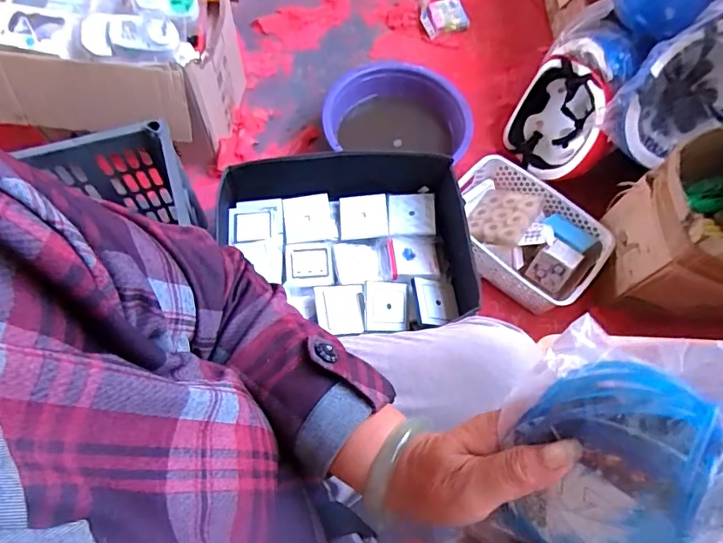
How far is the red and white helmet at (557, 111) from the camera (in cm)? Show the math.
Edges: (596, 73), (533, 175)
Actual span ≈ 23.9 cm
Apparent span = √((596 − 533)² + (175 − 73)²) = 120 px
Focal length ≈ 490 px
Distance from the camera = focal length × actual span / apparent span = 490 × 23.9 / 120 = 97.6 cm
